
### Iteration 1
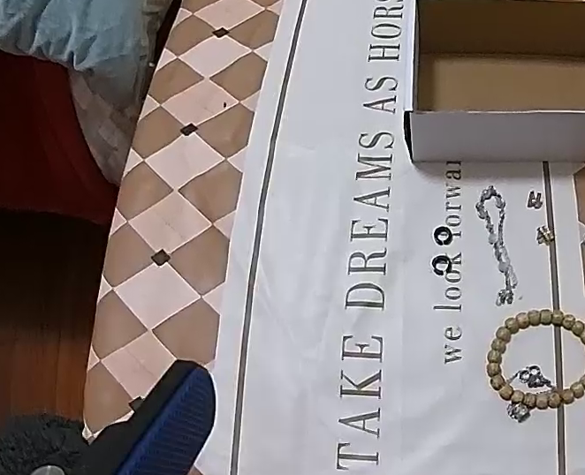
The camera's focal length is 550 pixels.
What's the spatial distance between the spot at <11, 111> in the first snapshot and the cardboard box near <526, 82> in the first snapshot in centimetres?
60.0 centimeters.
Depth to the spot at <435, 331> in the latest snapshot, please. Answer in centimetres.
36.8 centimeters.

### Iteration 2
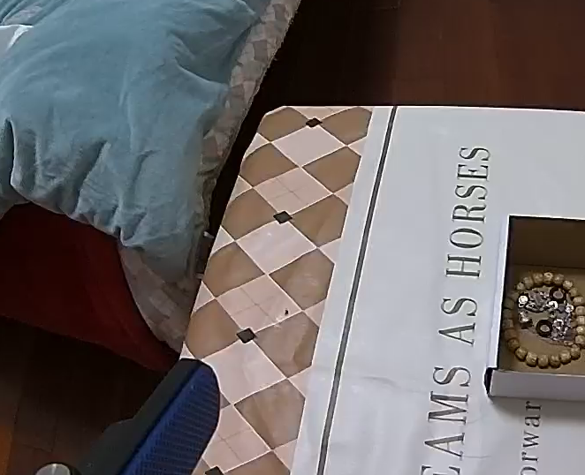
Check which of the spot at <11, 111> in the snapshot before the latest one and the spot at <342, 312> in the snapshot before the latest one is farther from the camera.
The spot at <11, 111> in the snapshot before the latest one.
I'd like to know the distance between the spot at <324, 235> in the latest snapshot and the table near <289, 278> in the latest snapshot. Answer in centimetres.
5.2 centimeters.
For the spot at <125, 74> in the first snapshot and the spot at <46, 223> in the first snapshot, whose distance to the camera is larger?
The spot at <46, 223> in the first snapshot.
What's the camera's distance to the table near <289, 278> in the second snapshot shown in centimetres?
47.8 centimeters.
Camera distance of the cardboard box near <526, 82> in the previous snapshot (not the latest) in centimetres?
42.6 centimeters.
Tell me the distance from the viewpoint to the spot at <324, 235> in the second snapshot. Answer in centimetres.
49.2 centimeters.
